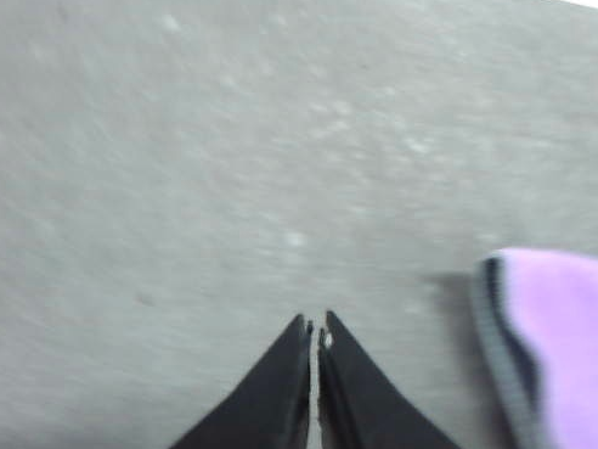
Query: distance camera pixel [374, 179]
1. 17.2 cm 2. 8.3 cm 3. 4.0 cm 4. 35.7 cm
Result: 4.
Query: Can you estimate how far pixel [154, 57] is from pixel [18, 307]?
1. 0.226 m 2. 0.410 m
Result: 1.
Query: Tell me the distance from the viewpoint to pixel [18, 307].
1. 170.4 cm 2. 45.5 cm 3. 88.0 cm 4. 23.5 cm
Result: 4.
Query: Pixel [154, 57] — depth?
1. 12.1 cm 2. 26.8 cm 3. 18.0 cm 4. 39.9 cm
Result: 4.
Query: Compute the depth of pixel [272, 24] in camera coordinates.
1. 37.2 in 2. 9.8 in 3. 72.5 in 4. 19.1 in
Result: 4.
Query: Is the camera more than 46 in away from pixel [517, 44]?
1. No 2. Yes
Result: 1.
